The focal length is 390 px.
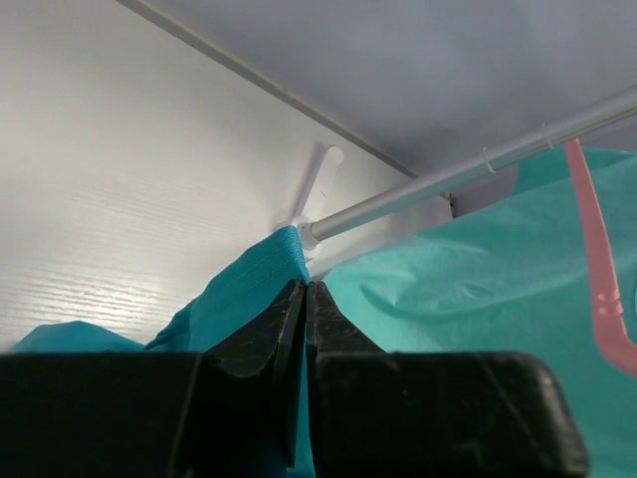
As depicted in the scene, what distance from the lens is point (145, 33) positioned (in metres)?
0.44

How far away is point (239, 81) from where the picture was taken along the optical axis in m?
0.52

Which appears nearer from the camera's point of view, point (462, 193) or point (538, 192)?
point (538, 192)

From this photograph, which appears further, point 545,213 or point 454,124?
point 454,124

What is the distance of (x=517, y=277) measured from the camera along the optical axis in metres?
0.52

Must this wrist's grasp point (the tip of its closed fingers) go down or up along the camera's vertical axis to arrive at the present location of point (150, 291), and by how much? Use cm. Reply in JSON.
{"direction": "down", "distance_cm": 2.6}

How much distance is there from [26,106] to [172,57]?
0.600ft

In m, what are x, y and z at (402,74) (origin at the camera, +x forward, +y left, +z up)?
(0.604, -0.127, 0.266)

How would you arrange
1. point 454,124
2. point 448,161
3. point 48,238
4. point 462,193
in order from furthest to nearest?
1. point 462,193
2. point 448,161
3. point 454,124
4. point 48,238

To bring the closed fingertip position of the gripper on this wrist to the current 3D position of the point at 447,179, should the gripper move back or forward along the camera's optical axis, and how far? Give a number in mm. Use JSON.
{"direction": "forward", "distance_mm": 204}

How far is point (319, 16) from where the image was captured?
19.86 inches

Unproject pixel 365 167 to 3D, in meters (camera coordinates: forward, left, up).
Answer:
(0.690, -0.079, 0.136)

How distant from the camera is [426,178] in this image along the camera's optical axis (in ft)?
1.20

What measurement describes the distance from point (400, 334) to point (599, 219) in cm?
29.3

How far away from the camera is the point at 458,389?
3.2cm

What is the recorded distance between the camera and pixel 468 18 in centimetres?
51.9

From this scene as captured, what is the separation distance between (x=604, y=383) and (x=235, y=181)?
490 mm

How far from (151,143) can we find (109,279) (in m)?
0.15

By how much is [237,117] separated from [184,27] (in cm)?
13.6

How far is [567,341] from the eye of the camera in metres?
0.48

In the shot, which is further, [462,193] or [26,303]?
[462,193]

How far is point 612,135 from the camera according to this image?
0.76 m

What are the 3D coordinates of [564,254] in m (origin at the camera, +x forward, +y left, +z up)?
(0.511, -0.323, -0.013)

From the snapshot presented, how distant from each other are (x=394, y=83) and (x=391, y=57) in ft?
0.17

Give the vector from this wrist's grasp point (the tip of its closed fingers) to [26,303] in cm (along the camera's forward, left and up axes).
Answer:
(13.0, 20.9, -2.6)

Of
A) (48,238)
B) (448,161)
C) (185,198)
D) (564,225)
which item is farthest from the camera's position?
(448,161)

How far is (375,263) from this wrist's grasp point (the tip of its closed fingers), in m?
0.41
